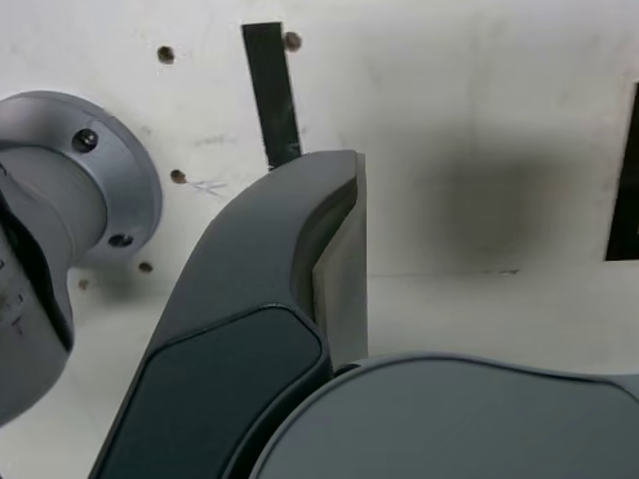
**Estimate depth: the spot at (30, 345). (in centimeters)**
Looks like 21.6 cm.

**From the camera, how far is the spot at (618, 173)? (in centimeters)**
26.1 cm or so.

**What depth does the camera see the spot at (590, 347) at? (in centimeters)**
Its depth is about 32.5 cm.

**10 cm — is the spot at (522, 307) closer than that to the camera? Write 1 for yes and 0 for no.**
0

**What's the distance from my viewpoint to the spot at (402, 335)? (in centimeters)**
Around 33.2 cm.

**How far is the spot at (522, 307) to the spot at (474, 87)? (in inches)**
Roughly 5.8 in.

